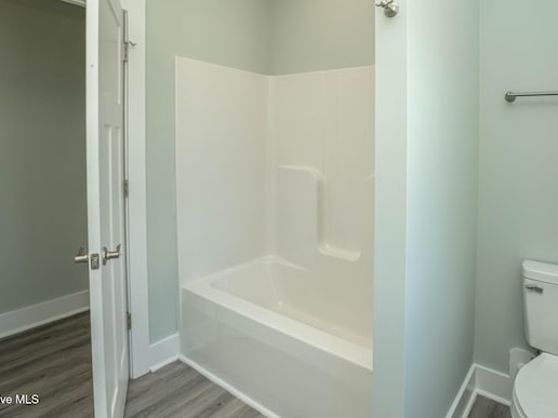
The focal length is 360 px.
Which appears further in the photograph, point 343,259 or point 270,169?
point 270,169

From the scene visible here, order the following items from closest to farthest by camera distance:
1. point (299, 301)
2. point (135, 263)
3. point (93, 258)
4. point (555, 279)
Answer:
point (93, 258) → point (555, 279) → point (135, 263) → point (299, 301)

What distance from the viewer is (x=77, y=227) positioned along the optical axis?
2983 mm

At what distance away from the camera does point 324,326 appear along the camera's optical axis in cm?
233

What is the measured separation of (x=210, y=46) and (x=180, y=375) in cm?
201

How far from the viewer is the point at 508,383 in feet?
6.03

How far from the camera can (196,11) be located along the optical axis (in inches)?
88.0

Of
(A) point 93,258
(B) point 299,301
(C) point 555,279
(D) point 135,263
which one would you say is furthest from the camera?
(B) point 299,301

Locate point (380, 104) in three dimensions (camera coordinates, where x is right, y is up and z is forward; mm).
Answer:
(318, 329, 1126)

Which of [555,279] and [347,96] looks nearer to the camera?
[555,279]

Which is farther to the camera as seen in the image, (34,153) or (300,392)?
(34,153)

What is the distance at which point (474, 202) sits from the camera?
182 centimetres

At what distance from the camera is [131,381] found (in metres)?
2.10

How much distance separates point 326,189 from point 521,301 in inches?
48.9

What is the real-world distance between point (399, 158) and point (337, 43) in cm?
143

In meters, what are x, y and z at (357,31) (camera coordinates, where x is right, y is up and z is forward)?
(0.46, 1.04, 2.12)

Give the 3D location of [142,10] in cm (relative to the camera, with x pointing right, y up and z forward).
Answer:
(-73, 107, 199)

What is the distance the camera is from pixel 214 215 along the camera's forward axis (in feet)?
7.98

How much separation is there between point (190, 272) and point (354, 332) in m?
1.08

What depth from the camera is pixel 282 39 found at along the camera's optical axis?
2.58 meters

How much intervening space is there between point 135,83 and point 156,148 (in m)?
0.36

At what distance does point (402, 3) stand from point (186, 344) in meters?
2.11

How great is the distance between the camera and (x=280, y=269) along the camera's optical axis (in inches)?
104
